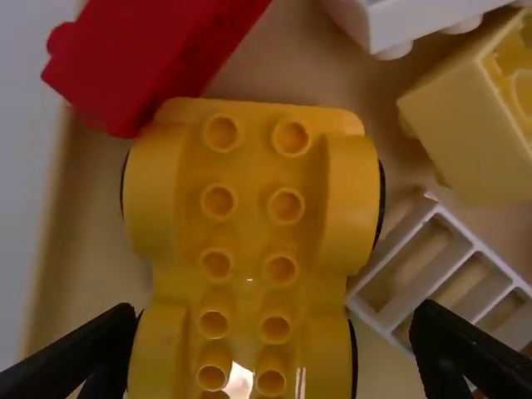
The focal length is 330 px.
Relative to the gripper's current aim, how far over and up or down is the yellow block @ (252, 199)?
0.5 cm left, 4.0 cm up
Relative to the gripper, how far over to the left or right is the red block @ (131, 54)?
2.9 cm left
